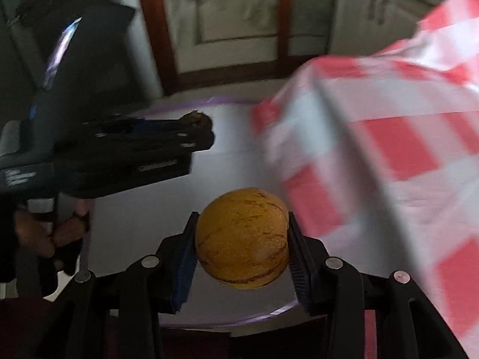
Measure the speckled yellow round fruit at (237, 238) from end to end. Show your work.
Real span ≈ 4.0 cm
Endpoints: (194, 239), (286, 238)
Span in pixels = √((286 - 194)² + (239 - 238)²) = 92 px
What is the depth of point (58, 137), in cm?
8.5
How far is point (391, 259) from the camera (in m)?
0.11
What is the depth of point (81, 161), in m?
0.09
